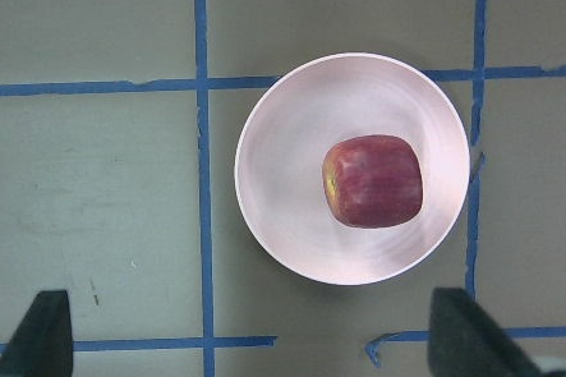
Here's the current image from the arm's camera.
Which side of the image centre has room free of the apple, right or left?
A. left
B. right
A
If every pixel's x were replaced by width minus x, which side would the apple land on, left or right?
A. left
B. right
A
